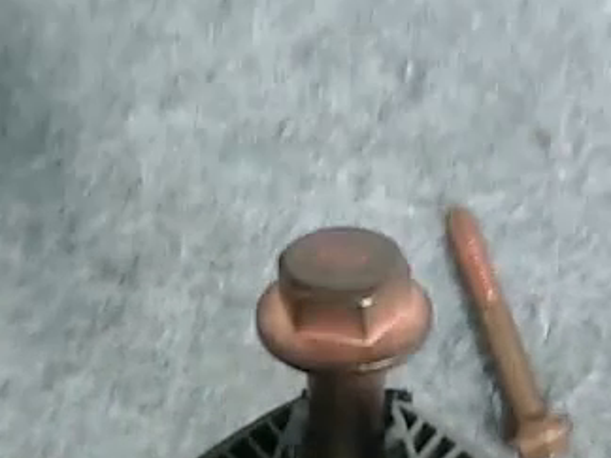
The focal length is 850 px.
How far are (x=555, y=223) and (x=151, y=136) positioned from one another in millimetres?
121

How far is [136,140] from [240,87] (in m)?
0.033

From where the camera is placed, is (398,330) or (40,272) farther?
(40,272)

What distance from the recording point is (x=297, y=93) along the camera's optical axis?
0.831ft

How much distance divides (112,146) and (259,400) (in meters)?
0.082

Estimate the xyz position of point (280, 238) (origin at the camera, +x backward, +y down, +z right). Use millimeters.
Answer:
(-245, 3, -7)

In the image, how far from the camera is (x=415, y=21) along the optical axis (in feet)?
0.856

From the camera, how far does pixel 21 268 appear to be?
0.777ft

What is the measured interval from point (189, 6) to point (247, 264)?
0.251 feet

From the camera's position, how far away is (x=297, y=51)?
0.838 ft

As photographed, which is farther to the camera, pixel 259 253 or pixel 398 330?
pixel 259 253

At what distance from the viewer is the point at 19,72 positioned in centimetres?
24.6

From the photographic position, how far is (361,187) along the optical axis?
250mm

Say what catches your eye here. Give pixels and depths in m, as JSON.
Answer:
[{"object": "copper bolt", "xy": [342, 408], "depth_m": 0.118}]

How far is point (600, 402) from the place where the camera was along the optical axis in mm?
246

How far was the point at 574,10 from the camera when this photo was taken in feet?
0.876

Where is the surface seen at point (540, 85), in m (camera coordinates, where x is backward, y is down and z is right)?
(-0.262, -0.044, 0.072)
